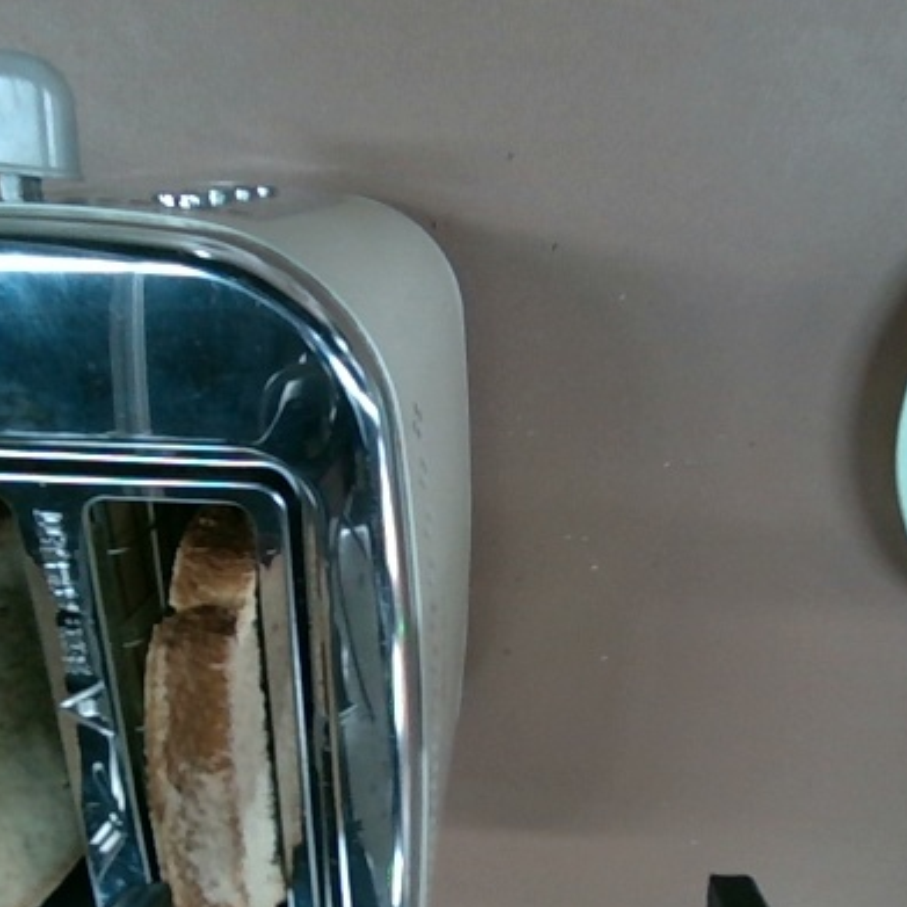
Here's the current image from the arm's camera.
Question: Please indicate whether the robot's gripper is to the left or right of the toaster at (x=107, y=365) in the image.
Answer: Right

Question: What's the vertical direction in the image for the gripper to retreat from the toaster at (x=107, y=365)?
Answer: Down

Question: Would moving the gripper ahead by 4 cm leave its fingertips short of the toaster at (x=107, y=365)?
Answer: No

